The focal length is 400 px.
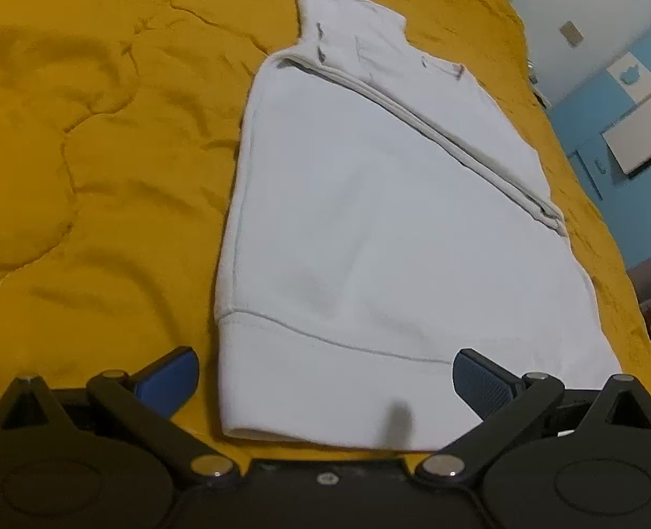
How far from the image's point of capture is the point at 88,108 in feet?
0.56

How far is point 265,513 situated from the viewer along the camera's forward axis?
51 mm

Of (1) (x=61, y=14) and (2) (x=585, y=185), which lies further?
(2) (x=585, y=185)

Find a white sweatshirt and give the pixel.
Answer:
(372, 239)

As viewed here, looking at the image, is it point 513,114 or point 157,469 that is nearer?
point 157,469

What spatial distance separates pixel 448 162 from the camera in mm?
386

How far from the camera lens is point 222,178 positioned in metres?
0.21

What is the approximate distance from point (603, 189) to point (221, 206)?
2.08 meters

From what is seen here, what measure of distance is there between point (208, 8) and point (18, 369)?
0.33 metres

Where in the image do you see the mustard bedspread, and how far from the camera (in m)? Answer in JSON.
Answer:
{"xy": [54, 149], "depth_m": 0.152}

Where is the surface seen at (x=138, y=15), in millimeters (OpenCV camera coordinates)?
(-141, -186, 229)

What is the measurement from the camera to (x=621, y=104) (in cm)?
157.5

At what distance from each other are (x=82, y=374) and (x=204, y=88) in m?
0.19

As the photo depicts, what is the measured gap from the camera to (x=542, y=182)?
58.1 centimetres

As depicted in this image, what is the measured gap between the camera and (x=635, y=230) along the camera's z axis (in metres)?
1.44

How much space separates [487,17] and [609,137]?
102.0 cm

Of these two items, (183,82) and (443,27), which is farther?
(443,27)

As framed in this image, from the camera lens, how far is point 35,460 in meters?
0.05

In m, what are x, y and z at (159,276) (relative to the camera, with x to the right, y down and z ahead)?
(-0.071, 0.006, 0.160)
